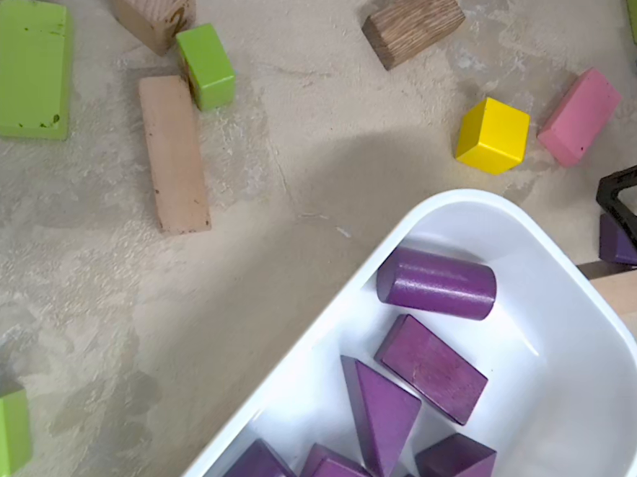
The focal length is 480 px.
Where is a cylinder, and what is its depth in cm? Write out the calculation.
Pixel: (426, 282)
Opposite edges: (431, 311), (442, 256)
Apparent size = sqrt((442 - 431)^2 + (311 - 256)^2) = 56 px
Physical size ≈ 2.8 cm
Depth = focal length * physical size / apparent size = 480 * 2.8 / 56 = 24.0 cm
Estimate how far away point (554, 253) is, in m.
0.239
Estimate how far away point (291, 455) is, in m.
0.247
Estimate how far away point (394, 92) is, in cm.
29.2
